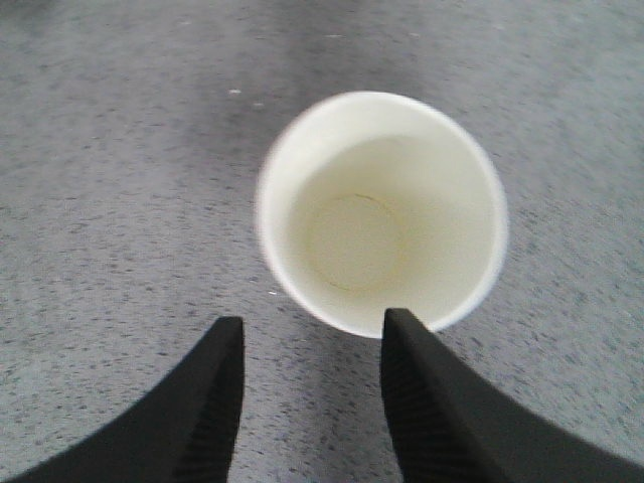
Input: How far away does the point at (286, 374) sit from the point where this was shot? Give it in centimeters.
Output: Approx. 29.5 centimeters.
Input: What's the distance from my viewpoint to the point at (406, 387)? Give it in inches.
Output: Approx. 3.8 inches.
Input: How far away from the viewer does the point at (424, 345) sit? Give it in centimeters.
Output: Approx. 9.6 centimeters.
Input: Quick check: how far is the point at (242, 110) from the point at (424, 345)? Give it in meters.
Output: Approx. 0.254 meters.
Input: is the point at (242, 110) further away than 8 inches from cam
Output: Yes.
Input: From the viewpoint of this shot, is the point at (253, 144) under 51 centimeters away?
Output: Yes.
